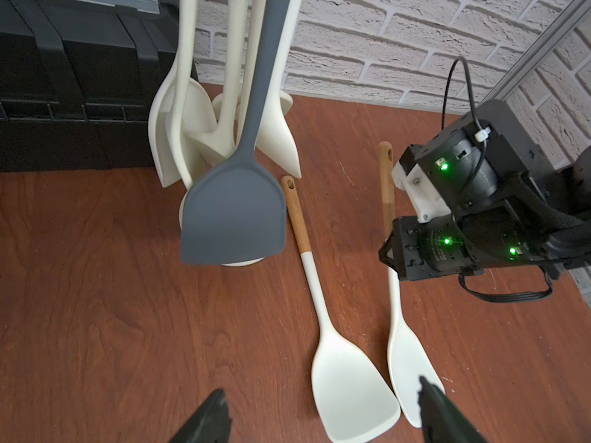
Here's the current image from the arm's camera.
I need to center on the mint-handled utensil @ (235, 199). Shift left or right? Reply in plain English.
To bring the tool in line with the mint-handled utensil @ (235, 199), nudge it left.
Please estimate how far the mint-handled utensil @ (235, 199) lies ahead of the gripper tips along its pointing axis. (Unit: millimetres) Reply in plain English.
Depth-wise, along the approach, the mint-handled utensil @ (235, 199) lies in front of the fingers by 167mm.
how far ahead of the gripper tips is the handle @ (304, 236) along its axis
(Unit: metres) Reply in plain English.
To be level with the handle @ (304, 236), the gripper must still advance 0.309m.
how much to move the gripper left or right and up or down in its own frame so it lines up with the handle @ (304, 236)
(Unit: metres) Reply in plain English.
The alignment correction needed for the handle @ (304, 236) in the end effector's frame is 0.034m to the left and 0.106m down.
